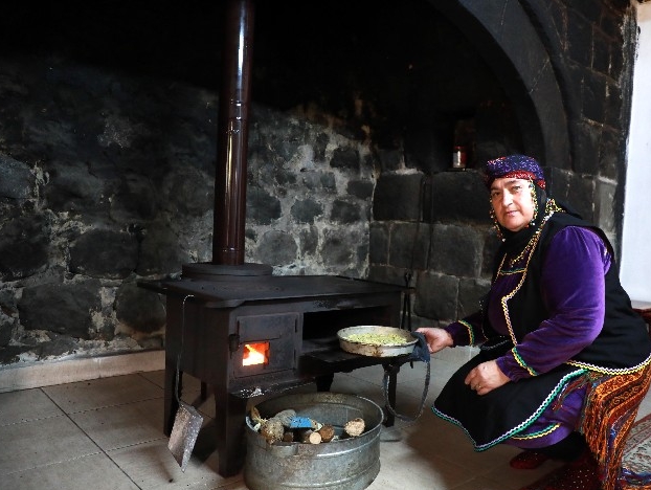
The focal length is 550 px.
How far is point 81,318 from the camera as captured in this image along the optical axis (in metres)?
3.02

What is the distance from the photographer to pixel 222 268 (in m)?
2.43

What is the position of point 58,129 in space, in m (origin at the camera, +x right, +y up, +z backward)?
(-1.40, 0.60, -2.88)

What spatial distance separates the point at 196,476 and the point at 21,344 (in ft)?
4.83

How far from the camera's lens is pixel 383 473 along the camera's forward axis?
2034 millimetres

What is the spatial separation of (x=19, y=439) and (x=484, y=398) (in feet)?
5.89

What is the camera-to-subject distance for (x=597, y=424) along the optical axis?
1.76 m

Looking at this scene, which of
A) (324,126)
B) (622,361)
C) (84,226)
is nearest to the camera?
(622,361)

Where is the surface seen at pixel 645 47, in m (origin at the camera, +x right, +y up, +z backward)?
(2.28, 1.40, -3.97)

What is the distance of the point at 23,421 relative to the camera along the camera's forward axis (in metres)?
2.38

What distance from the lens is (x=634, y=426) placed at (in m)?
2.52

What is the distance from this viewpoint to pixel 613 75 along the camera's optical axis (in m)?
3.82

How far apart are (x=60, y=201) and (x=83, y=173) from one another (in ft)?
0.64

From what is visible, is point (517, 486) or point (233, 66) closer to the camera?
point (517, 486)

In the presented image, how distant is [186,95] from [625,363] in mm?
2670

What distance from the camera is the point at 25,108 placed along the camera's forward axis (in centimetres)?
278

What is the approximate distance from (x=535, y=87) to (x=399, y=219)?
1.35 m

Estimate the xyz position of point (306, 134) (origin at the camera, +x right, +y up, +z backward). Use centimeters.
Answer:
(-14, 78, -389)

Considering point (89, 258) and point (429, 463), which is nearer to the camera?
point (429, 463)

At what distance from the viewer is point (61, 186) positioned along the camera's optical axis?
2.91 m

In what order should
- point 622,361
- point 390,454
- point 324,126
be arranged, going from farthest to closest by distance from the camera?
point 324,126 → point 390,454 → point 622,361

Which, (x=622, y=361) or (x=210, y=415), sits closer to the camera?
(x=622, y=361)

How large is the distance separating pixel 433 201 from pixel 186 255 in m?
1.71
